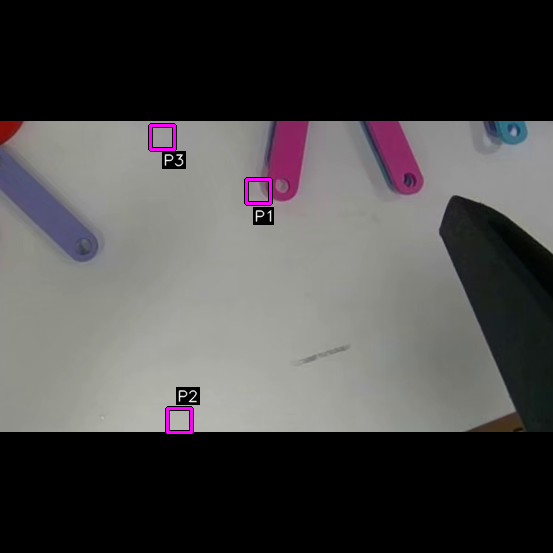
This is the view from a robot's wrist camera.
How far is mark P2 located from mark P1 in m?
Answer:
My estimate is 0.146 metres.
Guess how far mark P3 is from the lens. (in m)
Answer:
I'd estimate 0.354 metres.
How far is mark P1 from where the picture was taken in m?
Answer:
Mark P1 sits about 0.371 metres away.
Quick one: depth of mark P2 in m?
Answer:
Estimated at 0.343 metres.
